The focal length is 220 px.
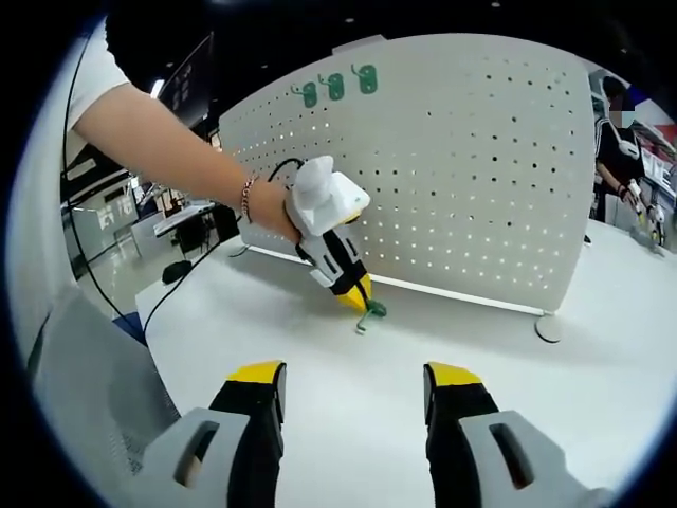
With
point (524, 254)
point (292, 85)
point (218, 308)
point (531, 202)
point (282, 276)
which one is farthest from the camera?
point (282, 276)

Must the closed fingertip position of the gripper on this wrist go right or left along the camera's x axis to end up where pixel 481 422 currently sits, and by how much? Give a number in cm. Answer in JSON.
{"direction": "right", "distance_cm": 2.8}

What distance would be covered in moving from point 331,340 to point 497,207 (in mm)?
265

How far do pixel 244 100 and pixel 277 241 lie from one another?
33.5 cm

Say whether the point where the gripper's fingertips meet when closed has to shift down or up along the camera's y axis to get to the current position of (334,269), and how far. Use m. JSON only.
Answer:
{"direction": "up", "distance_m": 0.044}

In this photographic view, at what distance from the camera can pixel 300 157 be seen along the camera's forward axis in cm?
34.4

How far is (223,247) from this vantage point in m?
0.615

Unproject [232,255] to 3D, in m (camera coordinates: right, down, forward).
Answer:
(-0.322, -0.013, 0.546)

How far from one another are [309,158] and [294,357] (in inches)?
11.75

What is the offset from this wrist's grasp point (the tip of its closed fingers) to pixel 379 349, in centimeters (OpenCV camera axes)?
(2.2, 5.0, 12.1)

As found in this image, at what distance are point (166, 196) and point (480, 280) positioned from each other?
5.123m

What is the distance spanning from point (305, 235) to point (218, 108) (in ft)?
16.349

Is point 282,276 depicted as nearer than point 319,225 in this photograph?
No

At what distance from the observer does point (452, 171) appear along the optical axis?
0.779ft

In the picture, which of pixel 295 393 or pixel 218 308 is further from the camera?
pixel 218 308

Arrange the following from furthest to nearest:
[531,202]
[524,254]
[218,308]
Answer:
[218,308], [524,254], [531,202]

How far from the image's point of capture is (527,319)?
242mm

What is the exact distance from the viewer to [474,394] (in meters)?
0.064

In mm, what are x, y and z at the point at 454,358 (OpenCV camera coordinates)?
(118, 112, 219)

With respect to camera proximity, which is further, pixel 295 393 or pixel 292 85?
pixel 292 85

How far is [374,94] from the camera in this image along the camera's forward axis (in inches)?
9.25

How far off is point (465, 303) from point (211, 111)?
2.699 feet

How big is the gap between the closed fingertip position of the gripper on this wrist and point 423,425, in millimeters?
113

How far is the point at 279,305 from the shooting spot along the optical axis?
34.2cm

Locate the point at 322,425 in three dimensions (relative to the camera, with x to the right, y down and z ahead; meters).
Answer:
(-0.027, 0.155, 0.167)

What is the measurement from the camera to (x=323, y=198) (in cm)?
21.2

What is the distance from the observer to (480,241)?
256 millimetres
